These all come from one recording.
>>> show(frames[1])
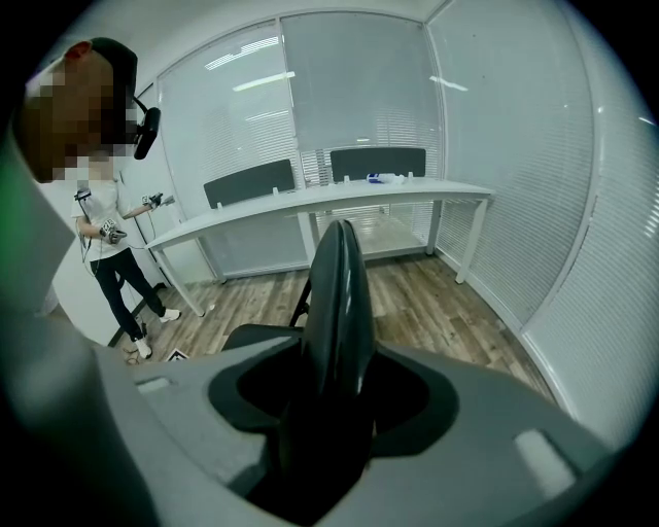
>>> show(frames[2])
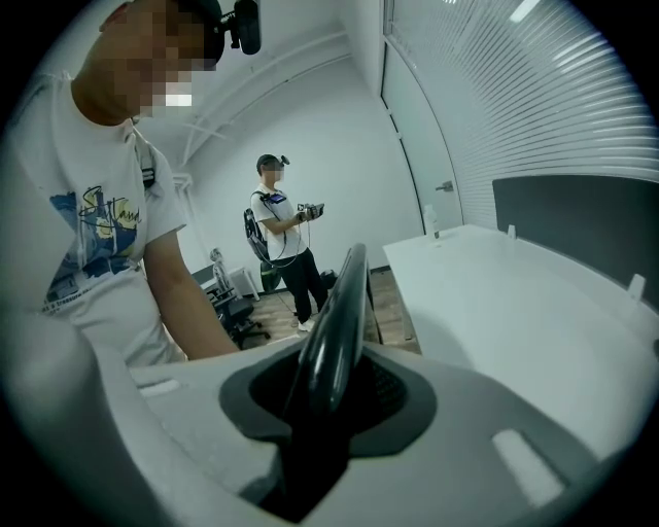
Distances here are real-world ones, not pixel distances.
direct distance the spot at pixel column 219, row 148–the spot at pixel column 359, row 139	8.0 feet
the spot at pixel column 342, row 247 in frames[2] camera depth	7.6 feet
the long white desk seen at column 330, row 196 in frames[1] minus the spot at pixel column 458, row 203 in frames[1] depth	-1.3 feet
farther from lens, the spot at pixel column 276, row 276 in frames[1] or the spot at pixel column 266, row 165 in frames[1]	the spot at pixel column 276, row 276 in frames[1]
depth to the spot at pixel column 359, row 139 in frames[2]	5.5 feet
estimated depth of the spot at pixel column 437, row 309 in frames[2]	1.1 feet
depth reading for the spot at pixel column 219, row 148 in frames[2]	6.7 feet
